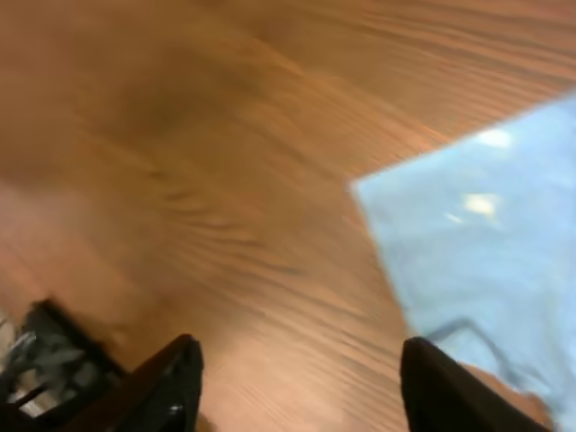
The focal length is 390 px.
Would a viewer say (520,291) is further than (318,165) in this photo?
No

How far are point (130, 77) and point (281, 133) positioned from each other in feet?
0.60

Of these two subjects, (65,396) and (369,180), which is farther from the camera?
(65,396)

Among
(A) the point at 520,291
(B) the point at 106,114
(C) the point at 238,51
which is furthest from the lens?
(B) the point at 106,114

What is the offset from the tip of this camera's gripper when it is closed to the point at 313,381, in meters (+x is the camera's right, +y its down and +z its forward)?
(0.021, 0.115, 0.258)

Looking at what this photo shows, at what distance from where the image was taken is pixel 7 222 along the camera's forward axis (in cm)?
47.4

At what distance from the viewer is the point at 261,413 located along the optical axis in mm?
370

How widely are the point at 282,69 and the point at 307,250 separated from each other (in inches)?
6.62

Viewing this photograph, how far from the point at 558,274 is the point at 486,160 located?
4.01 inches

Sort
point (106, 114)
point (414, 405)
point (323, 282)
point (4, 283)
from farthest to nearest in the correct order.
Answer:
point (4, 283) > point (106, 114) > point (323, 282) > point (414, 405)

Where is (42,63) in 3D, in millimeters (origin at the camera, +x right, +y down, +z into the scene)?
(-283, -176, 453)

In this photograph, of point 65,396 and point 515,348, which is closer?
point 515,348

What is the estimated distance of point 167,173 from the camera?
400 mm

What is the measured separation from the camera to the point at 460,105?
1.013 ft

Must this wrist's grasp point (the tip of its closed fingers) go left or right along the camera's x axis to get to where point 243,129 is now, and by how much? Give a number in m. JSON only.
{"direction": "left", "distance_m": 0.045}

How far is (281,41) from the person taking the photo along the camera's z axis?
0.36m

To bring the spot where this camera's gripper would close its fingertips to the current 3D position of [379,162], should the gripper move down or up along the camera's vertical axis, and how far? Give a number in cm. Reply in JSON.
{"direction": "up", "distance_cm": 8.0}

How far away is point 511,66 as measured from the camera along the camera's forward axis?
29.6 cm

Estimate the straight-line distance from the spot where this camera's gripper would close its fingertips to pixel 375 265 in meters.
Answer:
0.25

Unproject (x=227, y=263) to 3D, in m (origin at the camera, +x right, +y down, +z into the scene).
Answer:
(-0.058, 0.046, 0.380)

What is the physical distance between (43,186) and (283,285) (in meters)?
0.31

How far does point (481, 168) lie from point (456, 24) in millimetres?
119

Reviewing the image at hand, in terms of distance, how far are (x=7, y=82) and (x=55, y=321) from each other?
0.29 meters

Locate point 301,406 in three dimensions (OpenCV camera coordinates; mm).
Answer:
(13, 175, 357)

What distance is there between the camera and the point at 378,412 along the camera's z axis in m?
0.33

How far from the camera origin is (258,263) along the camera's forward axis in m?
0.37

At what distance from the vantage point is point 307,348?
1.161 ft
